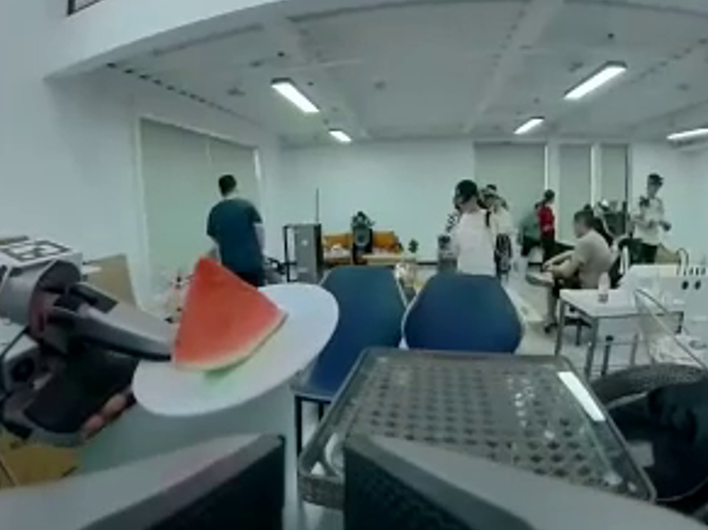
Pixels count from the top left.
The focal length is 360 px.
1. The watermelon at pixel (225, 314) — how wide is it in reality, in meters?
0.056 m
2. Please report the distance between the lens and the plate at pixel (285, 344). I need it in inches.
9.1 in
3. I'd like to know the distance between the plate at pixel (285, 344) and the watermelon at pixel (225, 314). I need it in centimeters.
4.4 cm
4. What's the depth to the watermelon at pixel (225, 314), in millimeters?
234 mm
